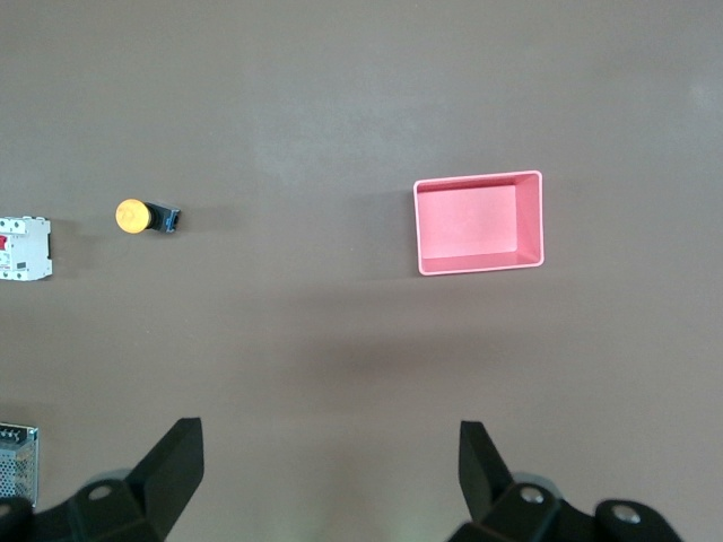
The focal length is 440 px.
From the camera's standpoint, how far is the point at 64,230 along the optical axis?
1.900 ft

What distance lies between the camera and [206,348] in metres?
0.600

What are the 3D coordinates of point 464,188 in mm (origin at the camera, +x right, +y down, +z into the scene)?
(128, -108, 557)

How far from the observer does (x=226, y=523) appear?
0.642m

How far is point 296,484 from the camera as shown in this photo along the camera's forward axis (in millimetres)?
630

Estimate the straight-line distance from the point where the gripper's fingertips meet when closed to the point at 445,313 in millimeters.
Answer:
437

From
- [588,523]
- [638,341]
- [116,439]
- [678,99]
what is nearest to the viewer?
[588,523]

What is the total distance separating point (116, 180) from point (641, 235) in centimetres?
68.6

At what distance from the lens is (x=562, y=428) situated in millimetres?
606

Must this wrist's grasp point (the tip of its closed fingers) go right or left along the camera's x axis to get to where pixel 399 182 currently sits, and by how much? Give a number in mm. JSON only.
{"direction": "right", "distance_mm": 55}

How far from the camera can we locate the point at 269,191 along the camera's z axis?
0.565 metres

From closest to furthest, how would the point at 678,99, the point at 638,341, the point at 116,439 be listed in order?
the point at 678,99, the point at 638,341, the point at 116,439

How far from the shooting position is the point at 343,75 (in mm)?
539

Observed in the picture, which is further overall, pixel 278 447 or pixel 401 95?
pixel 278 447

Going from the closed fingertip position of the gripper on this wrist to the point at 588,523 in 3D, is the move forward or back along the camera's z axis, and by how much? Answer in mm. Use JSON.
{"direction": "back", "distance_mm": 63}

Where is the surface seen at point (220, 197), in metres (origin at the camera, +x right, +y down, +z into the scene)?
(-0.187, -0.099, 0.567)

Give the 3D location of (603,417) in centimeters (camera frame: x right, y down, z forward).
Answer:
(33.3, 20.1, 60.2)

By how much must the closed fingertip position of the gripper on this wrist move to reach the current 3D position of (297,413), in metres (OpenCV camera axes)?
(-0.083, 0.138, 0.449)

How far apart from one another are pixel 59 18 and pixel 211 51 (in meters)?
0.192

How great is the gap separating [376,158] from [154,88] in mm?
294

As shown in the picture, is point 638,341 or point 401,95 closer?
point 401,95

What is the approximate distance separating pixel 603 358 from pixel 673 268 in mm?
148

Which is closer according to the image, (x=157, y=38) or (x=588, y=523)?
(x=588, y=523)

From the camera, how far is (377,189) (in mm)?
561

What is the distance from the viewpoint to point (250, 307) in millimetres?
590

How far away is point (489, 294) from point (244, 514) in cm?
47.8

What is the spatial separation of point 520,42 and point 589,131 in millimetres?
139
